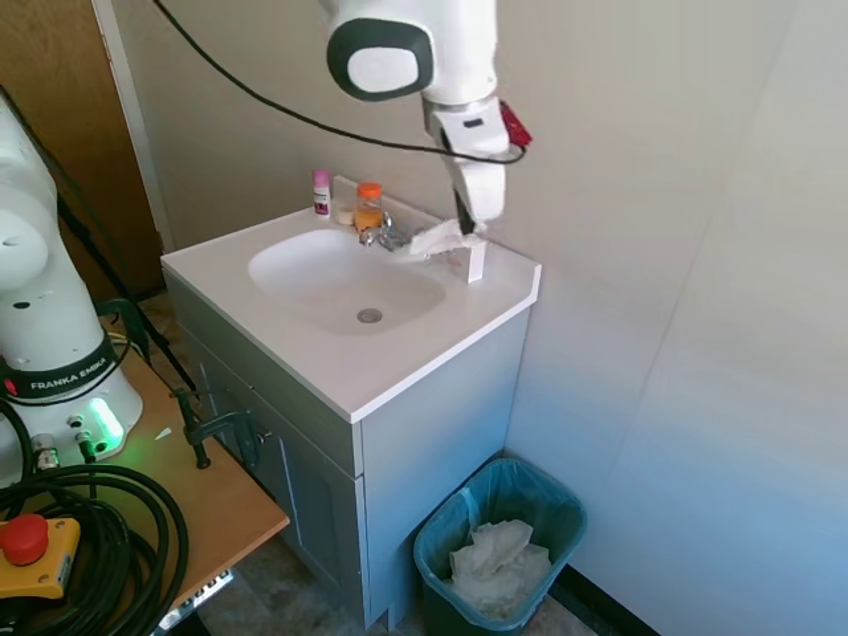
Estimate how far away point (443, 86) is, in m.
0.561
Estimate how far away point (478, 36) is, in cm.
52.3
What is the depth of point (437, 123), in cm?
58.7
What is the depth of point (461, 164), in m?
0.581
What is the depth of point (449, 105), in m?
0.572
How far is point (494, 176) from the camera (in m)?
0.587
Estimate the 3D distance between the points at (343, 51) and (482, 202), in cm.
21.6
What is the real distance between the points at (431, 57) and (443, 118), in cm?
6.8
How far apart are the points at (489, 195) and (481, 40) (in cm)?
15.9
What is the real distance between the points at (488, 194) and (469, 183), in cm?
2.7
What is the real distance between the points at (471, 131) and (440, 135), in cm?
4.1
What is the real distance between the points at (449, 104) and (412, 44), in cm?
8.0
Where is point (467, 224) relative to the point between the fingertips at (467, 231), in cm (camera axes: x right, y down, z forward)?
-0.2, -0.6, -2.3
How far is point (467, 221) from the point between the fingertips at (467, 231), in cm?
2.9
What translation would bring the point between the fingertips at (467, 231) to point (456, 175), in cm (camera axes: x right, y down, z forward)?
-2.3, -5.0, -11.6
